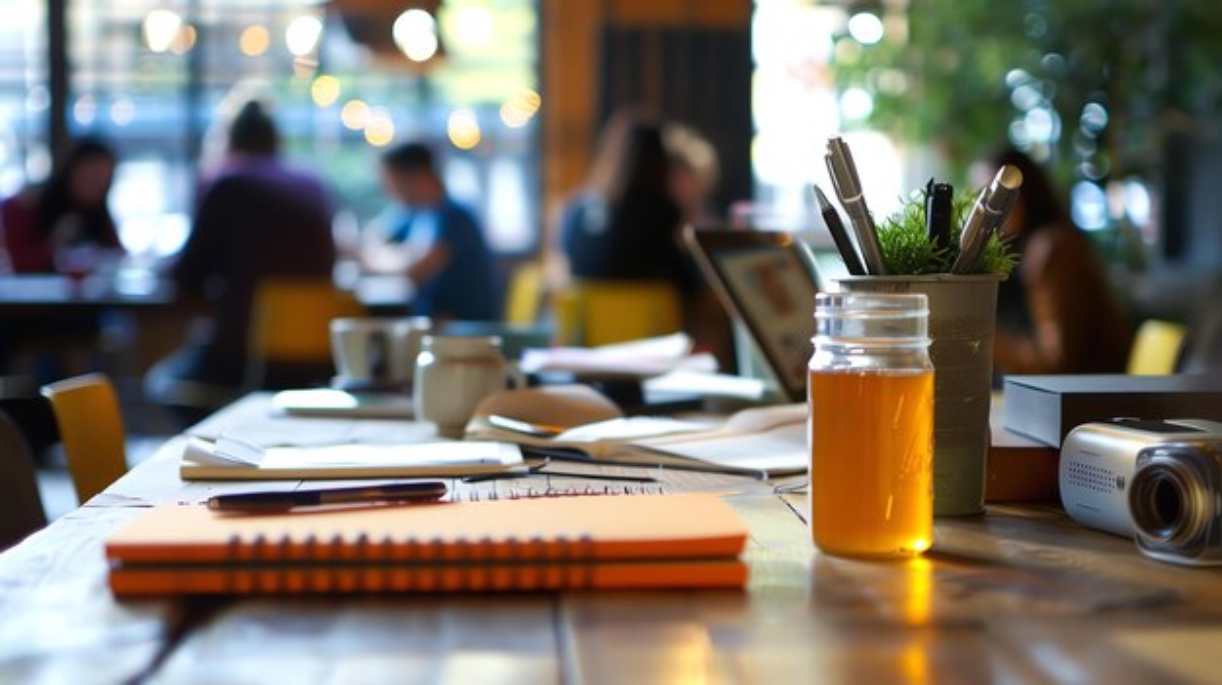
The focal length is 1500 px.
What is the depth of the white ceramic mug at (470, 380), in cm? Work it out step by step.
Edge pixels: (459, 335), (459, 438)
Physical span ≈ 11.7 cm
Span in pixels = 438 - 335 = 103 px
Depth = focal length · physical span / span in pixels = 1500 · 11.7 / 103 = 170.4 cm
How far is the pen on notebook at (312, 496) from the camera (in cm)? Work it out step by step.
Edge pixels: (205, 504), (447, 490)
Physical span ≈ 16.7 cm
Span in pixels = √((447 - 205)² + (504 - 490)²) = 242 px
Depth = focal length · physical span / span in pixels = 1500 · 16.7 / 242 = 103.5 cm
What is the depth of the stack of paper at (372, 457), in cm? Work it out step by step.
Edge pixels: (181, 457), (525, 459)
Physical span ≈ 31.1 cm
Span in pixels = √((525 - 181)² + (459 - 457)²) = 344 px
Depth = focal length · physical span / span in pixels = 1500 · 31.1 / 344 = 135.6 cm
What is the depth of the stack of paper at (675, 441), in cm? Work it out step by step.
Edge pixels: (476, 436), (807, 426)
Physical span ≈ 33.3 cm
Span in pixels = √((807 - 476)² + (436 - 426)²) = 331 px
Depth = focal length · physical span / span in pixels = 1500 · 33.3 / 331 = 150.9 cm
